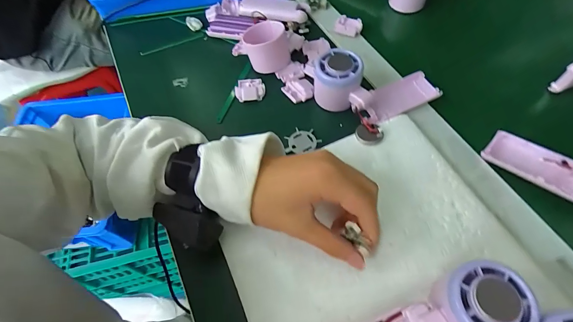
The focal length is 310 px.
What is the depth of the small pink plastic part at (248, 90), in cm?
40.9
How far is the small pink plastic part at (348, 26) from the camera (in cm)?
45.6
